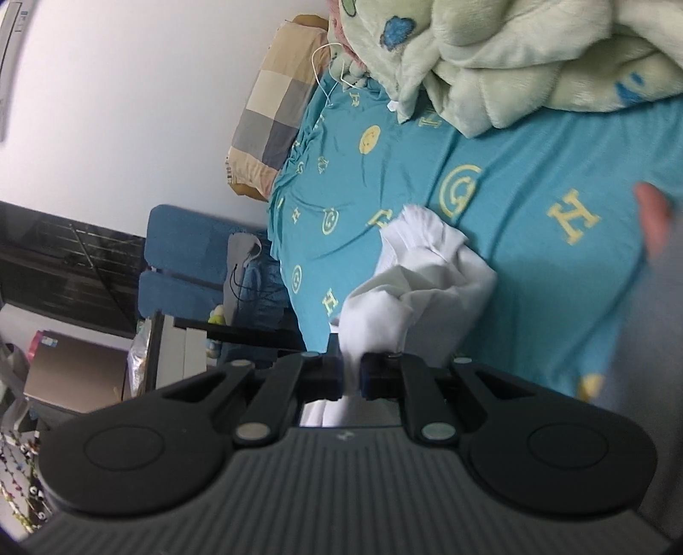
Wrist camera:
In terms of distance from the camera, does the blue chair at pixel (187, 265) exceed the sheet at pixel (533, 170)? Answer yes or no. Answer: yes
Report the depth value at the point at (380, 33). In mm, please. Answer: 347 millimetres
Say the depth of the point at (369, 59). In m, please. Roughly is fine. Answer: 0.48 metres
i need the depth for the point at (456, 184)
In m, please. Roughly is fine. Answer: 0.39 metres
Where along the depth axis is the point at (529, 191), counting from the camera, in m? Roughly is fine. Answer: 0.29 metres
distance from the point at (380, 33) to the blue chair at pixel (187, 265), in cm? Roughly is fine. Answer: 153 centimetres
